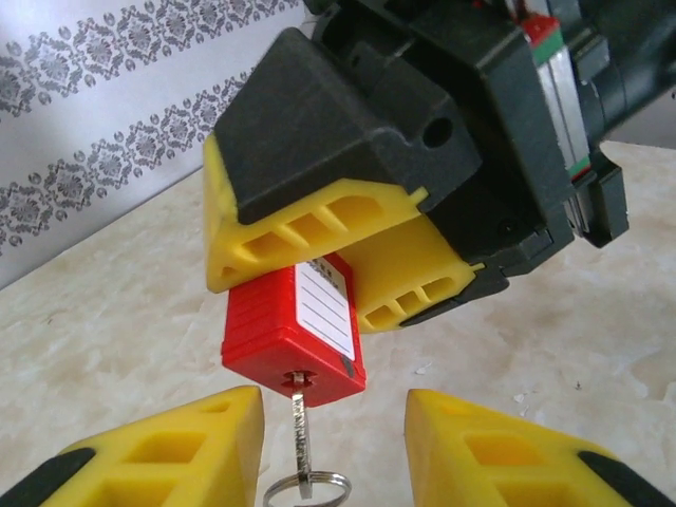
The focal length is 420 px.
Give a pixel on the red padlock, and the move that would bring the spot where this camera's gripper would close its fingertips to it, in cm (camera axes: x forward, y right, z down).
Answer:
(296, 338), offset (0.2, -0.9, -1.6)

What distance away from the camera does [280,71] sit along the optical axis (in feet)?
0.322

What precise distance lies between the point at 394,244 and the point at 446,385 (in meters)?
0.230

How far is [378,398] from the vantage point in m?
0.320

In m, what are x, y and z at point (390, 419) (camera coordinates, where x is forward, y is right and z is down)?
(0.305, 0.044, 0.120)

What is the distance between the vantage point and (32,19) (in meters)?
0.464

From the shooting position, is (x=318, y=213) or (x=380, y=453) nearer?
(x=318, y=213)

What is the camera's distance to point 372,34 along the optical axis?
0.322 feet

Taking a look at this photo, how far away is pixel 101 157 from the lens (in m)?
0.564

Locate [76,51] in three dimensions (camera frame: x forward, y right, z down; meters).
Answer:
(0.505, -0.313, -0.253)

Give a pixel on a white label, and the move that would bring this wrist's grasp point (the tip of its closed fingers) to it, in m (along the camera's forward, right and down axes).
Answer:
[323,306], offset (0.019, -0.003, -0.021)

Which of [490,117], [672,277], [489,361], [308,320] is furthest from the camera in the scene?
[672,277]

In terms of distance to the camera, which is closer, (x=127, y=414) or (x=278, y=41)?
(x=278, y=41)

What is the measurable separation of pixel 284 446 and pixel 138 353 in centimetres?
18.2

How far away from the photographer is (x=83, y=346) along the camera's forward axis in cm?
41.4

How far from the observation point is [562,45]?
6.8 centimetres

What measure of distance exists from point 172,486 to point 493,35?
8.2cm

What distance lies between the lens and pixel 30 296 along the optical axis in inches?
19.37

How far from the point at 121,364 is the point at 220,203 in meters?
0.361
